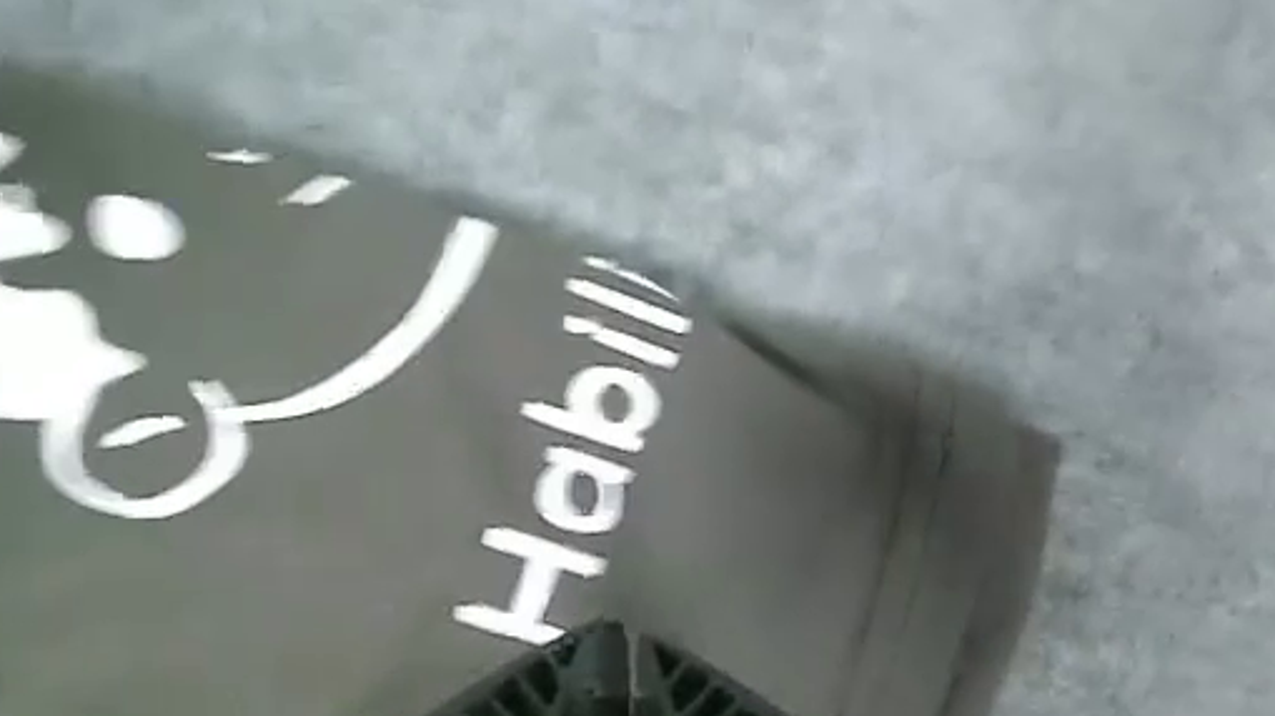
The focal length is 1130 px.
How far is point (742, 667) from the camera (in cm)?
20.5
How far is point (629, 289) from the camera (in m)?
0.199
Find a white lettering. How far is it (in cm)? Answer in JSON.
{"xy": [587, 476], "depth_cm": 19.7}
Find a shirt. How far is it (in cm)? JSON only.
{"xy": [259, 622], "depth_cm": 18.4}
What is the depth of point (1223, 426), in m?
0.218
